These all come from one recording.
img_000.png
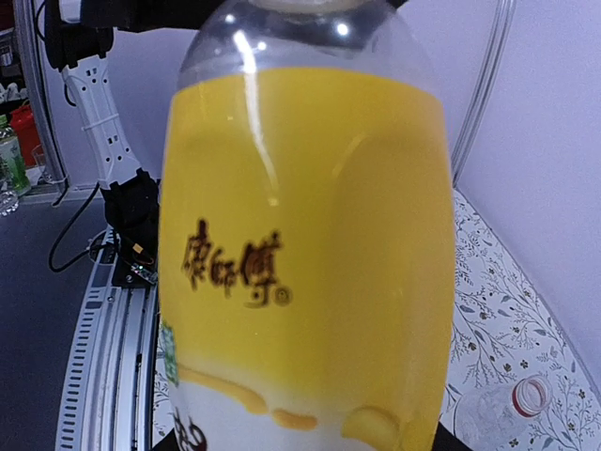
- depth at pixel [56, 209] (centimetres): 58
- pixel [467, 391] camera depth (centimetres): 38
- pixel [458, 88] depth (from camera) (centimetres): 68
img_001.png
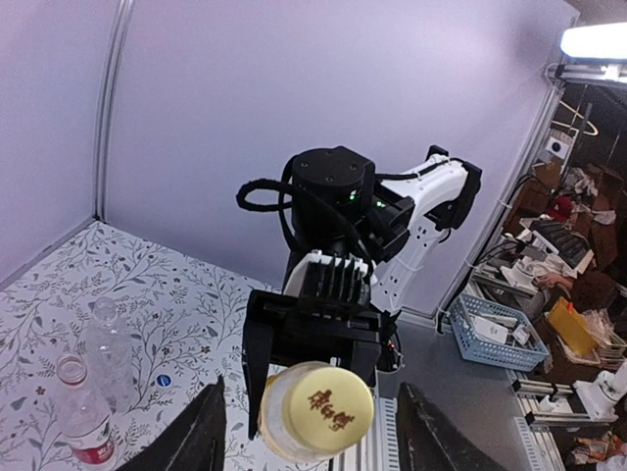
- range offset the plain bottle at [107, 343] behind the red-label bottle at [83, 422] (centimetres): 9
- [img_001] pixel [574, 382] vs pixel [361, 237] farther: pixel [574, 382]
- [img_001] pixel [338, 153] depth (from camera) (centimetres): 27
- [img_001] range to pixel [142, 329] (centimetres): 56
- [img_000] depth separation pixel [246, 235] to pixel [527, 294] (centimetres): 48
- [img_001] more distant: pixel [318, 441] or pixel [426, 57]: pixel [426, 57]
